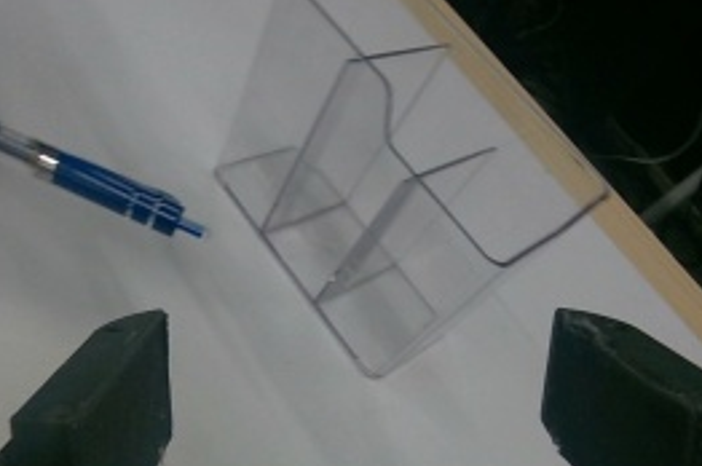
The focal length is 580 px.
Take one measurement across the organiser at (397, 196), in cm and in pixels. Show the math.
True size ≈ 10.5 cm
Edges: (268, 242), (464, 76)
Size in the image = √((464 - 268)² + (242 - 76)²) = 257 px
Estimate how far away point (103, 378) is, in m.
0.074
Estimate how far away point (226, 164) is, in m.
0.266
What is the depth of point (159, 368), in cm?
9.3
